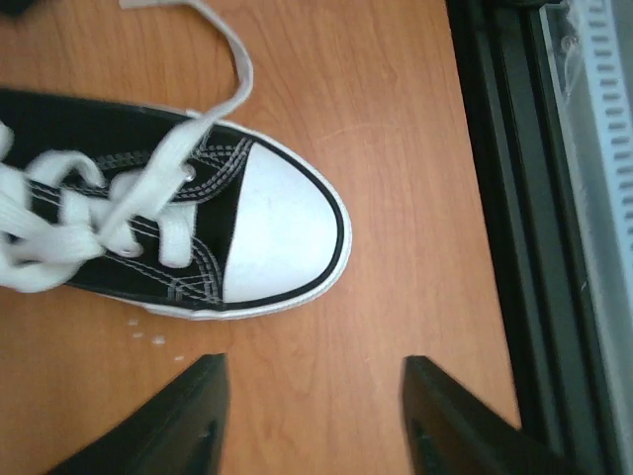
If the white sole seen at (313, 294) is towed to the right on screen, is it being pulled toward the shoe seen at (190, 217)? -> No.
If a text caption were centered exactly between the shoe seen at (190, 217) and the white sole seen at (313, 294), on which side of the caption would the white sole seen at (313, 294) be: right or left? -> Right.
